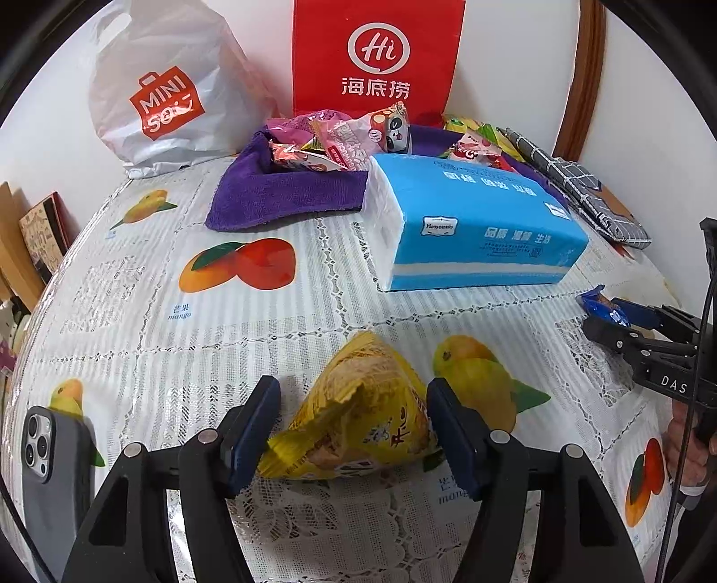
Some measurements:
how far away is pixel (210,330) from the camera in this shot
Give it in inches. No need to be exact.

About 5 in.

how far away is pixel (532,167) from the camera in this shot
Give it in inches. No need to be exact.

About 15 in.

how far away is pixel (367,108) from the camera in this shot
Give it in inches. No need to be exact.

About 12 in.

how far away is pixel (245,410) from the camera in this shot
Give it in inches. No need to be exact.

About 3 in.

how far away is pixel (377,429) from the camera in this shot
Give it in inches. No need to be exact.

About 3 in.

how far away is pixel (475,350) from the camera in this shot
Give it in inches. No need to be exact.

About 6 in.

